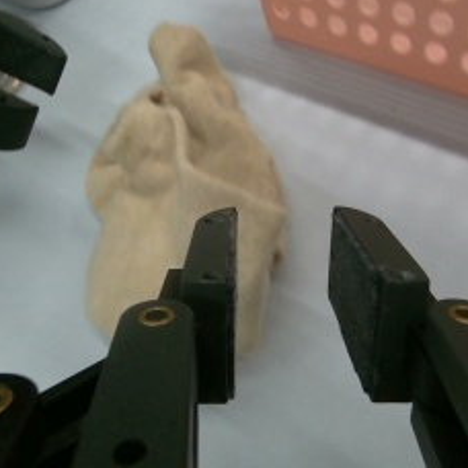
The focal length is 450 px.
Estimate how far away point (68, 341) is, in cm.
18.6
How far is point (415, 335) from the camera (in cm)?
7.6
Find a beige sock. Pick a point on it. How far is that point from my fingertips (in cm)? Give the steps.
Where the fingertips would meet: at (284, 247), depth ~ 11.2 cm
Beige sock: at (181, 165), depth ~ 16.6 cm
Forward = object depth - fingertip depth = 16.6 - 11.2 = 5.4 cm
Right of the fingertips ~ -3.4 cm
Down from the fingertips ~ -2.7 cm
Straight-line distance = sqrt(forward**2 + right**2 + down**2) = sqrt(5.4**2 + (-3.4)**2 + (-2.7)**2) = 6.9 cm
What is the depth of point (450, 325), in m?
0.069
